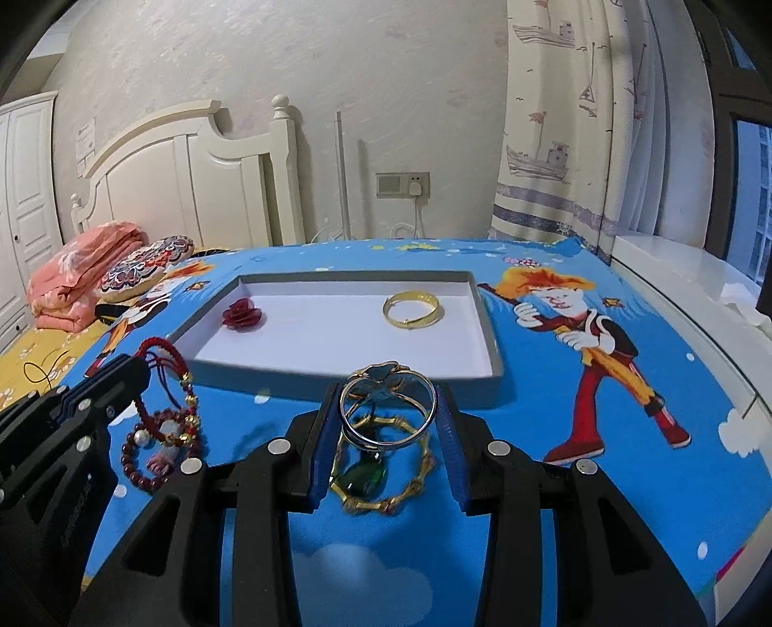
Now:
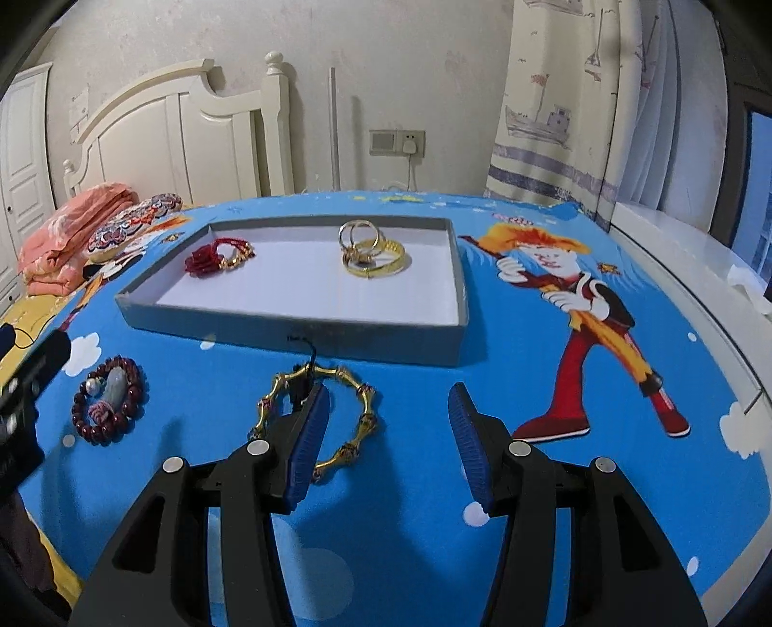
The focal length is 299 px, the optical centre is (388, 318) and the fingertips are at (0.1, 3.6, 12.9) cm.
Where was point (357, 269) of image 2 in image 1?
[397, 321]
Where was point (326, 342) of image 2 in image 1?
[379, 394]
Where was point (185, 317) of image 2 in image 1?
[234, 373]
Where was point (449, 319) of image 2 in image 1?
[484, 369]
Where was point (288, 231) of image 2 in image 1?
[320, 285]
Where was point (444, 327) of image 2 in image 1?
[483, 378]
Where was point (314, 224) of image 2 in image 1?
[345, 279]
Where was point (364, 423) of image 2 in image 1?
[426, 462]
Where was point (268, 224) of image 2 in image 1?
[300, 278]
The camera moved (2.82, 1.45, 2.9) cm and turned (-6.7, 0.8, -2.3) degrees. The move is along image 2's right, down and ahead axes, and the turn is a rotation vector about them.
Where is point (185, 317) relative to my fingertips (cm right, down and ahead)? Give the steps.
Match in image 1: (234, 373)
Lens distortion: too large to triangulate
Depth by eye ≈ 17.6 cm
Right of the camera ≈ -14.4 cm
Down from the camera ≈ -0.1 cm
From the fingertips = (right, down, depth) − fingertips = (-14.4, -0.1, 17.6) − (0.1, 3.6, 12.9) = (-14.5, -3.7, 4.7) cm
Between the fingers? no
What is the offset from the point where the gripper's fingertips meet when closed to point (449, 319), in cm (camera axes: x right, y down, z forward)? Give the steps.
Match in image 1: (484, 369)
Lens distortion: too large to triangulate
Depth by eye ≈ 20.6 cm
Right of the camera = (x − centre x) × depth ÷ focal length = (449 − 388) × 20.6 ÷ 299 = 4.2 cm
Down from the camera = (y − centre y) × depth ÷ focal length = (319 − 318) × 20.6 ÷ 299 = 0.1 cm
From the fingertips = (right, down, depth) − fingertips = (4.2, 0.1, 20.6) − (0.1, 3.6, 12.9) = (4.1, -3.5, 7.7) cm
Between the fingers? no
